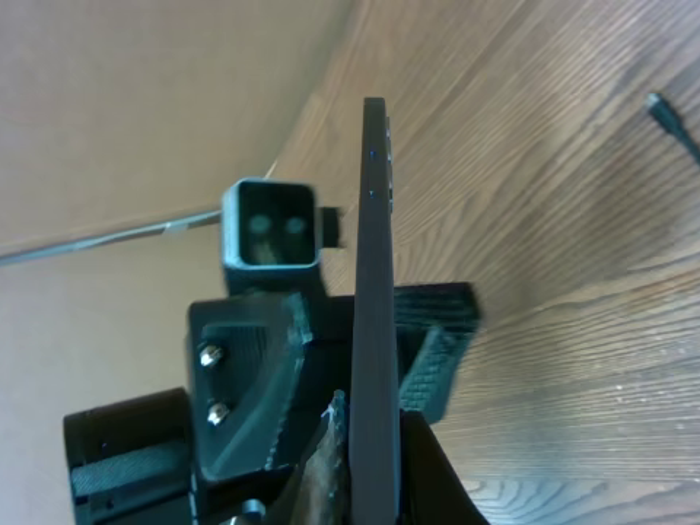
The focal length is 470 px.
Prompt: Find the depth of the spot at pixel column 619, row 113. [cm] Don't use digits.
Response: thirty-one centimetres

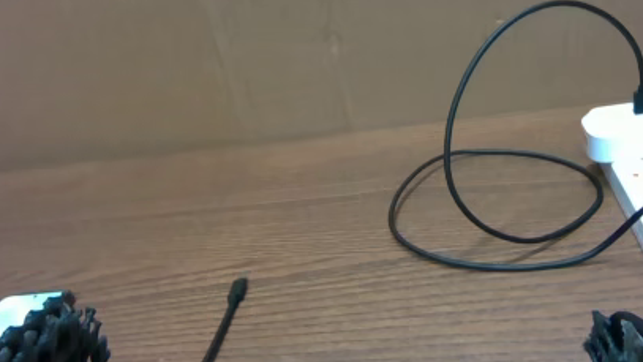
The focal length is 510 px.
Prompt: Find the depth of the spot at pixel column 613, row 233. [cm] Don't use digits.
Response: thirty-six centimetres

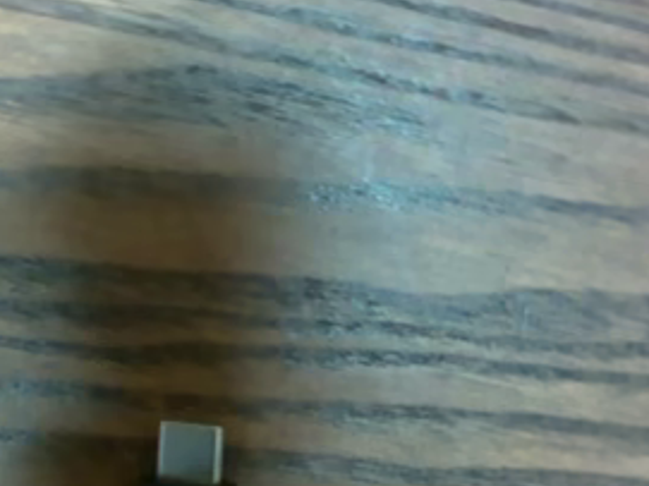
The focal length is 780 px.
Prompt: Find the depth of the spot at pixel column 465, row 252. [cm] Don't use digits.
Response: ten centimetres

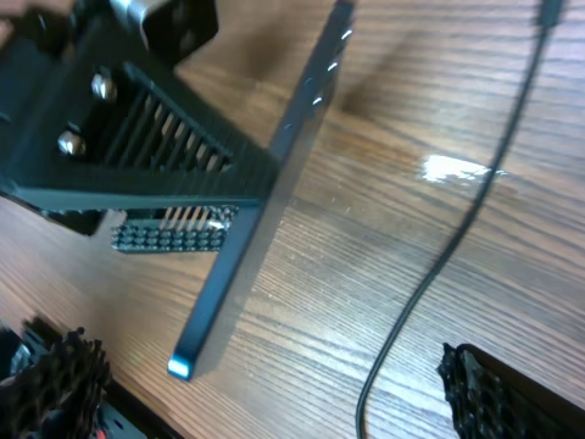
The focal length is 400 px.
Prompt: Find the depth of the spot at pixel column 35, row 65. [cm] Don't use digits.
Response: twelve centimetres

